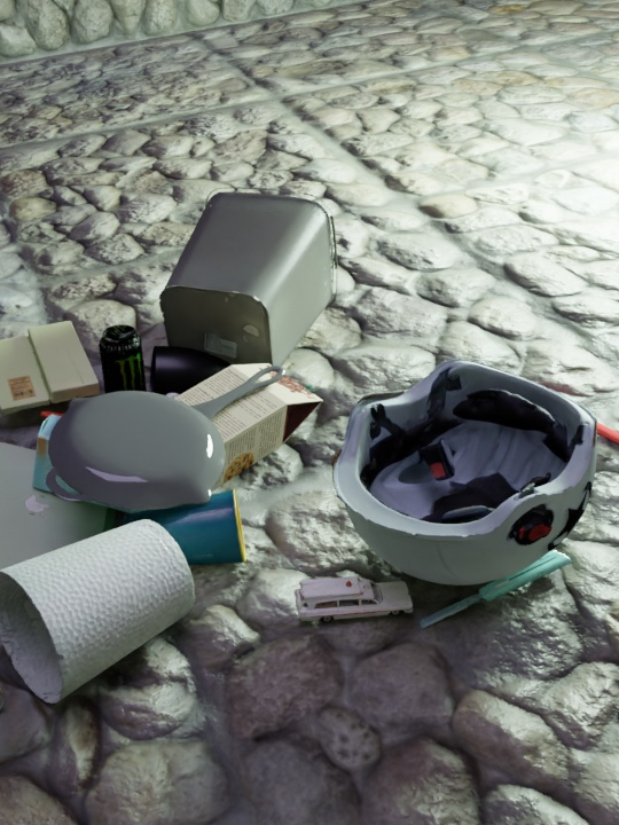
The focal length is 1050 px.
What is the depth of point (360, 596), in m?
1.018
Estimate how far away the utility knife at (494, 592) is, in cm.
104.6
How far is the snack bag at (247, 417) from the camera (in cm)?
127.2
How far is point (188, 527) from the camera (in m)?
1.078
